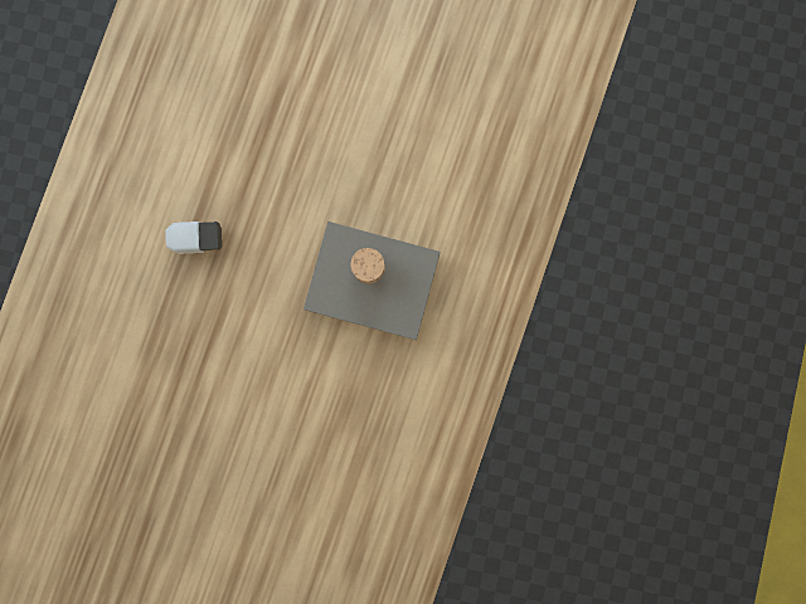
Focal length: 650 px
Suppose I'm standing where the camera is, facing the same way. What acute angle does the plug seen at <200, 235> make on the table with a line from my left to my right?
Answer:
3 deg
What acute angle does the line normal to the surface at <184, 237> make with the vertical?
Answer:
0 deg
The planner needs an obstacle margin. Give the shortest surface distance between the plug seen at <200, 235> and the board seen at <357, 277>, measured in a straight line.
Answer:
6.6 cm
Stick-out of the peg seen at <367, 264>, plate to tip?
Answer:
2.2 cm
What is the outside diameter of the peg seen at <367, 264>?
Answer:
2.1 cm
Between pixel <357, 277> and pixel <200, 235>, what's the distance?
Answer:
11.3 cm
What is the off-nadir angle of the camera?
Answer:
3 deg
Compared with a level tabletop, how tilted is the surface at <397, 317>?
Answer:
0 deg
